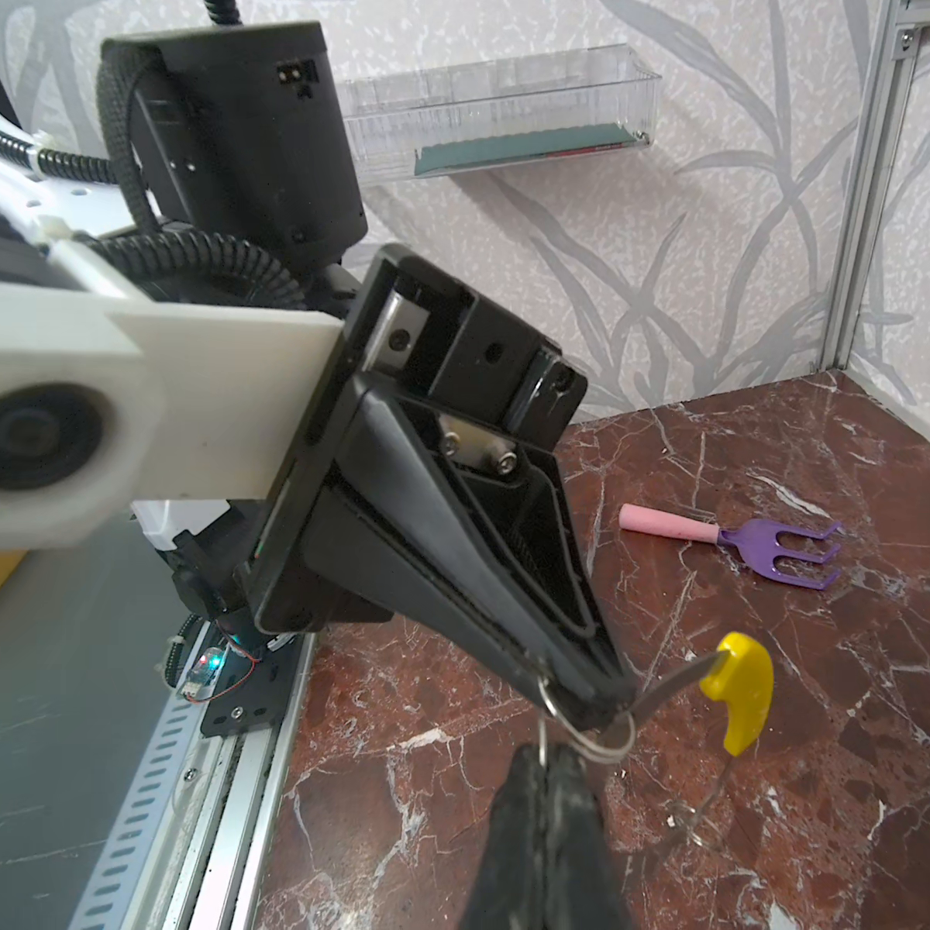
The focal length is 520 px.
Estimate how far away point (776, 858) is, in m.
0.336
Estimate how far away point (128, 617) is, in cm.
57.7
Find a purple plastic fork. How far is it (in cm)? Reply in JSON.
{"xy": [756, 537], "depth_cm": 53.1}
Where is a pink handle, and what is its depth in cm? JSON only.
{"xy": [637, 518], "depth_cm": 56.0}
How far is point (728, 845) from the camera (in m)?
0.345
